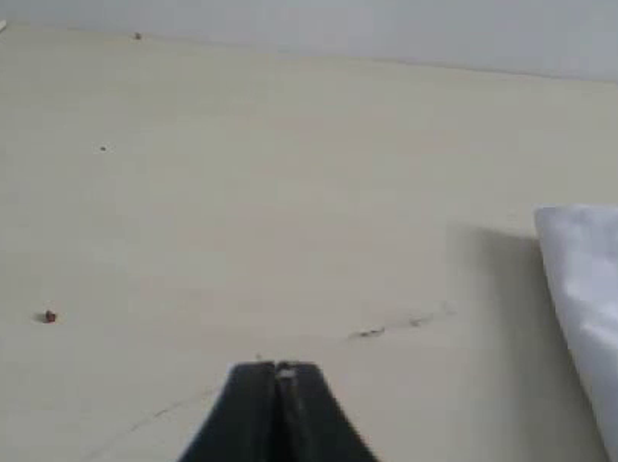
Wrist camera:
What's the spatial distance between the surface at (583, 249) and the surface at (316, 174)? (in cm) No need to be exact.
I'd say 18 cm.
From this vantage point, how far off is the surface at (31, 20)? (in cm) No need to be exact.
69 cm, roughly.
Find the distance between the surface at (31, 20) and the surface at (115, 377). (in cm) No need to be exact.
The distance is about 46 cm.
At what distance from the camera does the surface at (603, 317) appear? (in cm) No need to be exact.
That's 36 cm.
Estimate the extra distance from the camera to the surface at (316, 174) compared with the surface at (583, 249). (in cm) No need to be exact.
10 cm behind.
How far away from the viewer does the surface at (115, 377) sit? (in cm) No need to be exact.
Its depth is about 35 cm.
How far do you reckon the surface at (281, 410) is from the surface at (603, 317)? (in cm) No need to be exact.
Close to 30 cm.
